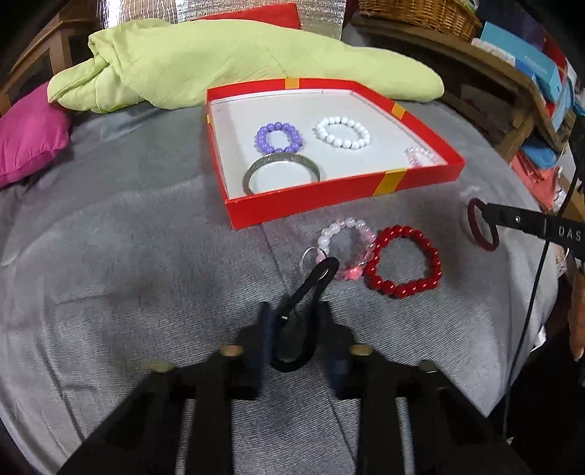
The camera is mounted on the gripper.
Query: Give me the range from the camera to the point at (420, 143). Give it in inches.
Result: 9.6
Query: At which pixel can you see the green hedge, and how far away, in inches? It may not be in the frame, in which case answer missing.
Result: missing
